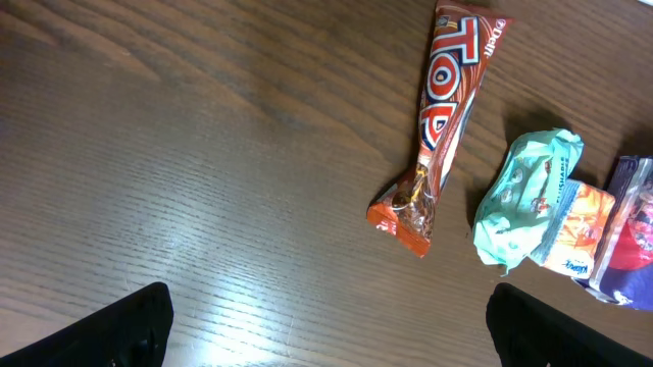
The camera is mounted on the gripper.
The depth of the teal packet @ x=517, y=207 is 24 centimeters.
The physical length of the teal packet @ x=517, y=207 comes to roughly 11 centimeters.
